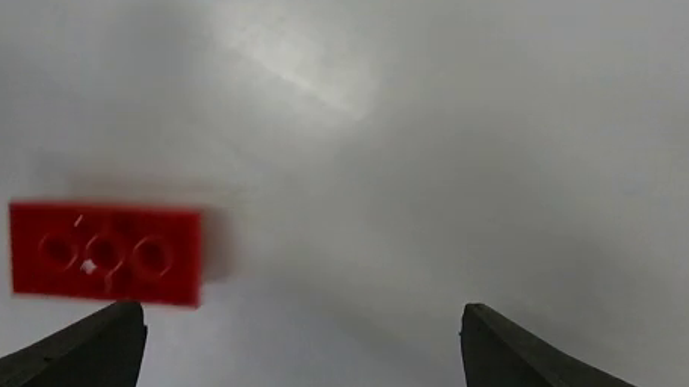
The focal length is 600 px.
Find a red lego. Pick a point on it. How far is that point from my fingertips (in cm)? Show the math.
Where the fingertips would meet: at (299, 316), depth ≈ 14.9 cm
Red lego: at (106, 253), depth ≈ 18.8 cm
Forward = object depth - fingertip depth = 18.8 - 14.9 = 3.9 cm
Right of the fingertips ≈ -6.3 cm
Down from the fingertips ≈ -1.5 cm
Distance = √(forward² + right² + down²) = √(3.9² + (-6.3)² + (-1.5)²) = 7.6 cm
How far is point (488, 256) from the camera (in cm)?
19.5
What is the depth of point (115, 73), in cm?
19.8
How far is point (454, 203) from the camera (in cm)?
19.4
